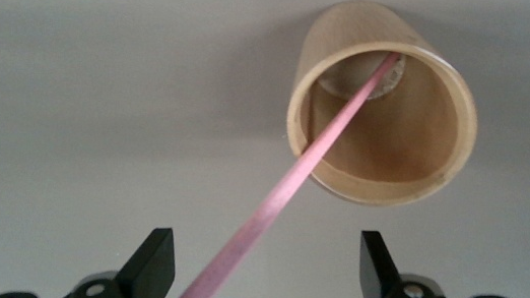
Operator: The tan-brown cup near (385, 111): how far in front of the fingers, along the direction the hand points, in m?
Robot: 0.107 metres
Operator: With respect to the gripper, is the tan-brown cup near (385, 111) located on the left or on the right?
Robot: right
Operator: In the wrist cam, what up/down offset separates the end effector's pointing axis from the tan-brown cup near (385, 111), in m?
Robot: 0.041 metres up
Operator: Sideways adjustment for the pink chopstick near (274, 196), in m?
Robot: 0.002 metres right
